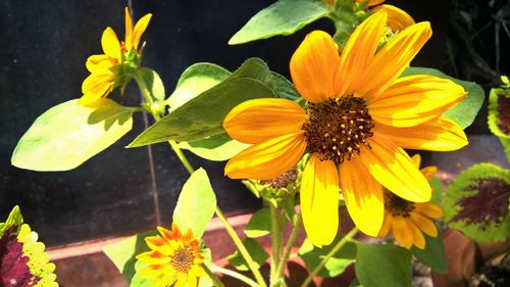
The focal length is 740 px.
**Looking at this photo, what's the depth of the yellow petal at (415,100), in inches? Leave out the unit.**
11.8

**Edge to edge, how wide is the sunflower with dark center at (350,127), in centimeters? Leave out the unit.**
9.2

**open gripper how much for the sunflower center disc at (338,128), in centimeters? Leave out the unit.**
3.0

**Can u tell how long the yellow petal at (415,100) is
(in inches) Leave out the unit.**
1.5

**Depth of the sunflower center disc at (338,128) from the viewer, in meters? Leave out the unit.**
0.324

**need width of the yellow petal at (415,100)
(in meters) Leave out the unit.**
0.019

